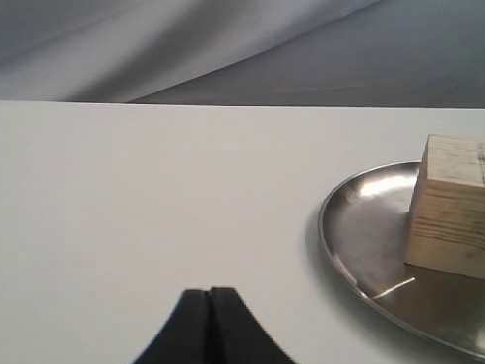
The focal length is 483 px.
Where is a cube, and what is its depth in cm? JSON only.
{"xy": [463, 209], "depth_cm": 35.2}
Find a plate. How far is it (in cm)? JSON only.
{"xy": [365, 246], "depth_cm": 40.9}
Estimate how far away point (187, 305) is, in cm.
10.8
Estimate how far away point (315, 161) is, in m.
0.537
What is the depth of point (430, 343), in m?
0.328
